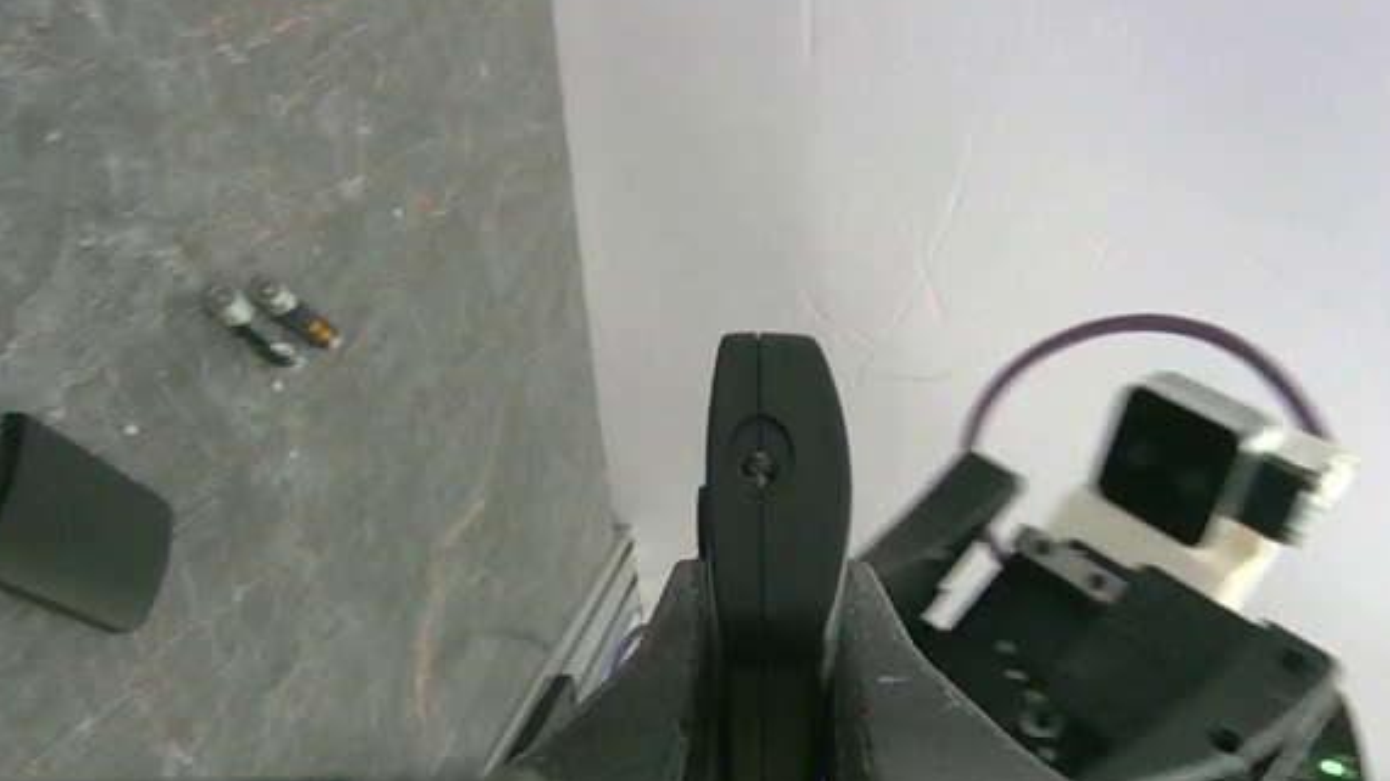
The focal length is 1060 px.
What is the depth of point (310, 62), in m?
0.379
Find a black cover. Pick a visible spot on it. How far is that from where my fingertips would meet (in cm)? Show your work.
Where the fingertips would meet: pixel (779, 580), depth ≈ 14.9 cm
Black cover: pixel (69, 529), depth ≈ 24.9 cm
Ahead = object depth − fingertip depth = 24.9 − 14.9 = 10.0 cm
Right of the fingertips ≈ -17.1 cm
Down from the fingertips ≈ 0.1 cm
Total distance = √(ahead² + right² + down²) = √(10.0² + (-17.1)² + 0.1²) = 19.8 cm
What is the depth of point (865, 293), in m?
0.760
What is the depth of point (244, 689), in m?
0.326
